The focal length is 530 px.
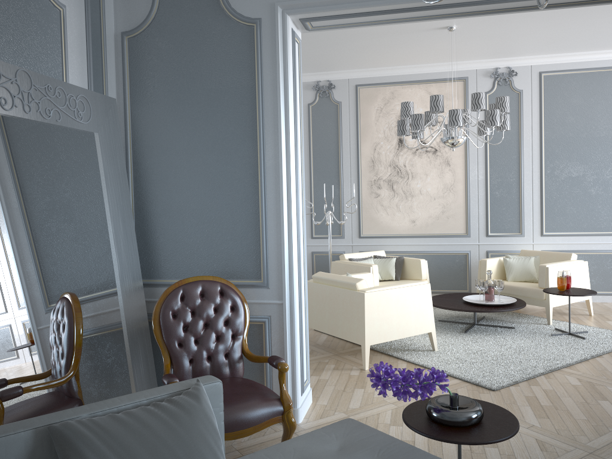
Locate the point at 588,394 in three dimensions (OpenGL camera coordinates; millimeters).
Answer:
(1699, -1048, -3182)

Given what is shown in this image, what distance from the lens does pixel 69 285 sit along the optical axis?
7.71 ft

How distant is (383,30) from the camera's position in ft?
15.9

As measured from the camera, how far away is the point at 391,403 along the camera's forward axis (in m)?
3.12

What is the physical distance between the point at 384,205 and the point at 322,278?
2.35 metres

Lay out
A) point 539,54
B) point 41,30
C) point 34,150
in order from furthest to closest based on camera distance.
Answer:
point 539,54 > point 41,30 > point 34,150

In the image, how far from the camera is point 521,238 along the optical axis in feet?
19.8

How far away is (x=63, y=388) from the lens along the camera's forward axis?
2.22 meters

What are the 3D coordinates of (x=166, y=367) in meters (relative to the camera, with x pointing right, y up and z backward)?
(-0.67, -0.70, -2.53)

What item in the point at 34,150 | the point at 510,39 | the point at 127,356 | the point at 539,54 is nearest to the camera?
the point at 34,150

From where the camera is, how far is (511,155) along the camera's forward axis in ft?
19.7

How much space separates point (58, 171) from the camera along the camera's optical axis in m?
2.38

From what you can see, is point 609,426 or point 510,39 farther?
point 510,39

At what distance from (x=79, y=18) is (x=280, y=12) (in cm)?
102

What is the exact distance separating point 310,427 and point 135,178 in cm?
167

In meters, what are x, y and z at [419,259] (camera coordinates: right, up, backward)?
(1.22, -0.42, -5.67)

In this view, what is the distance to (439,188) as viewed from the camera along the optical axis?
619 cm

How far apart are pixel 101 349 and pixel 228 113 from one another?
4.46ft

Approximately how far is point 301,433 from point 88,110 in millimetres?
1969

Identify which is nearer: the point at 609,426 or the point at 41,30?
the point at 41,30

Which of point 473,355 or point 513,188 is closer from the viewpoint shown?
point 473,355

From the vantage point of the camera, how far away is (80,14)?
8.82 ft

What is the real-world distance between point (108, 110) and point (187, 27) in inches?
24.7
